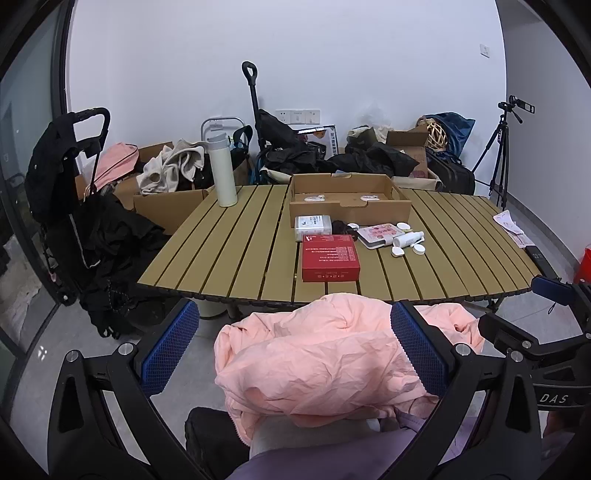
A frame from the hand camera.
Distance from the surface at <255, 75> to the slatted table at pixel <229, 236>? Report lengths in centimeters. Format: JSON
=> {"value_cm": 86.0}
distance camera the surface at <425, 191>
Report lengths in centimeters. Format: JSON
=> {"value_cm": 75.3}
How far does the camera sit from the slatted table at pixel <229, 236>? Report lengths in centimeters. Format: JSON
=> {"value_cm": 55.4}
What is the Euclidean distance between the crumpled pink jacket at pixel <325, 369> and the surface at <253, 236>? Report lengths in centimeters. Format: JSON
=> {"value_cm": 41.6}
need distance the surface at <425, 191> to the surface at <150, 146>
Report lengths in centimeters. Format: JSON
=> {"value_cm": 165.3}
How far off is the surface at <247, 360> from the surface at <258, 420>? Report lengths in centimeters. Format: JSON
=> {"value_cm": 10.0}
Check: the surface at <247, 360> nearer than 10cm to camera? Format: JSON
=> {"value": false}
